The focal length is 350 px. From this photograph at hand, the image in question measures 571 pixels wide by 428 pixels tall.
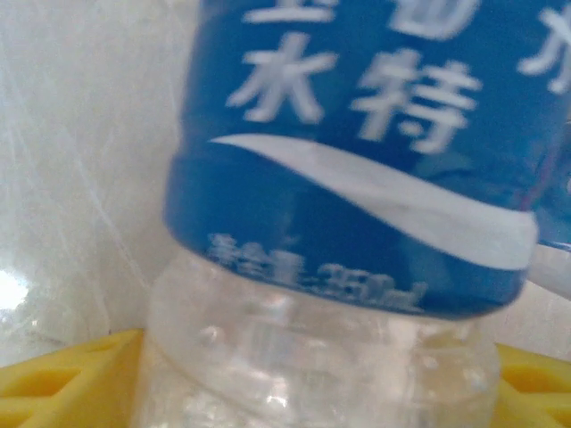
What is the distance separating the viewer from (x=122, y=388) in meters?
0.08

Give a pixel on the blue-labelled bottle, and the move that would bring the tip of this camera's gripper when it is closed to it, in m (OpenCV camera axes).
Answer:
(357, 223), offset (0.020, -0.033, 0.002)

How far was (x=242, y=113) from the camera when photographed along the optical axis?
0.296ft

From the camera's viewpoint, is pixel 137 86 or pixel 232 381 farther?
pixel 137 86

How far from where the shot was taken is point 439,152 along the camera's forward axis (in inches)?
4.14

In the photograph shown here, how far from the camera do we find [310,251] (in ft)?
0.30

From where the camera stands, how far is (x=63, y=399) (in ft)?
0.19

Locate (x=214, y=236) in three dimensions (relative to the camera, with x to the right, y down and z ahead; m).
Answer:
(-0.017, 0.006, 0.090)

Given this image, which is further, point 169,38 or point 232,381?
point 169,38

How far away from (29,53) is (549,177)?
0.15 m

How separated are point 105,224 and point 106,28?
0.155 feet

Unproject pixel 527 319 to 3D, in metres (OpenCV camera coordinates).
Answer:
(0.091, 0.038, 0.127)

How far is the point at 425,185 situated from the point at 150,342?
87mm

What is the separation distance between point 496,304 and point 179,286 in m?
0.11

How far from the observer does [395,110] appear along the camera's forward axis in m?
0.10

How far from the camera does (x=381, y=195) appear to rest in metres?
0.10

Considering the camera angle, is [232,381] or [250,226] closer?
[232,381]

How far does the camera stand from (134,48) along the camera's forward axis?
0.278 ft
